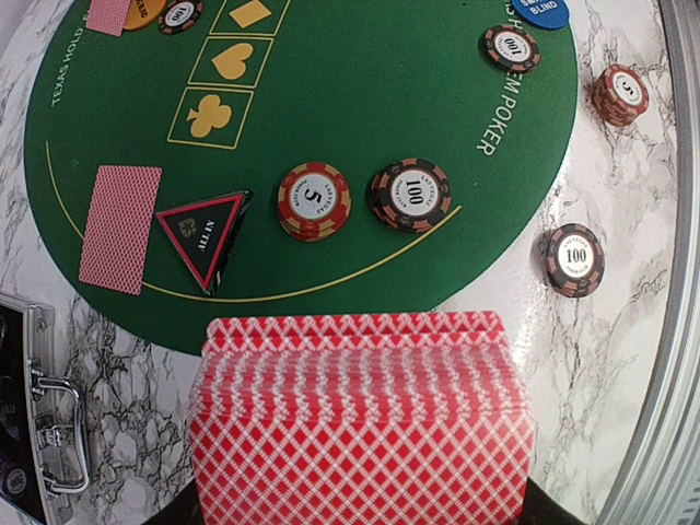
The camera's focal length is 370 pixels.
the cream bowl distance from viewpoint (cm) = Not in the image.
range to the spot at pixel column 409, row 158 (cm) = 21.2
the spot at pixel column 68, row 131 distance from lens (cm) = 23.0
